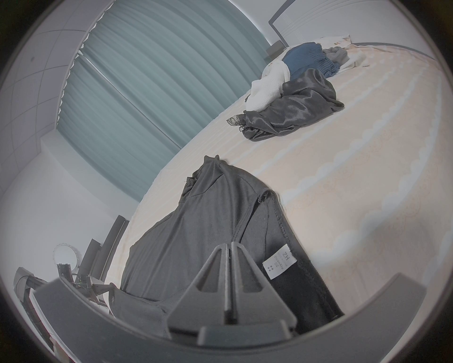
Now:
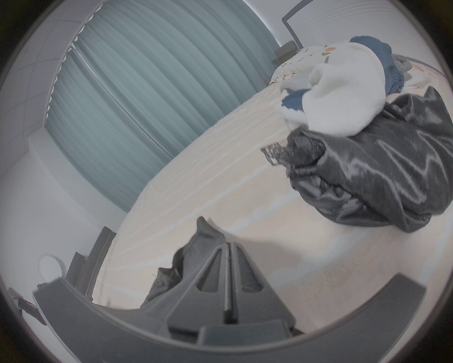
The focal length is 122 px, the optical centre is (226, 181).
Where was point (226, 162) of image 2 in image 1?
[221, 137]
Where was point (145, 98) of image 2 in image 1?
[155, 98]
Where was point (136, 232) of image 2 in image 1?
[159, 195]
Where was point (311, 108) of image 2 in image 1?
[248, 102]
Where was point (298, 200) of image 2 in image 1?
[246, 140]
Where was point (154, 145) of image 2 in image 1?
[165, 138]
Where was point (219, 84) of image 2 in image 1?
[218, 83]
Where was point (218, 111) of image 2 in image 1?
[219, 105]
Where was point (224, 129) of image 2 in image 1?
[222, 119]
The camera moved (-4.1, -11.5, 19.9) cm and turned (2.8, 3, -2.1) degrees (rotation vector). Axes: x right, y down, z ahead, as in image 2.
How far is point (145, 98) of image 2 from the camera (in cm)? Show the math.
In image 1: (155, 98)
Lens distortion: too large to triangulate
Depth ≈ 96.5 cm
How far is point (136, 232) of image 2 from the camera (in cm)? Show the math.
In image 1: (159, 195)
Lens distortion: too large to triangulate
Depth ≈ 41.8 cm
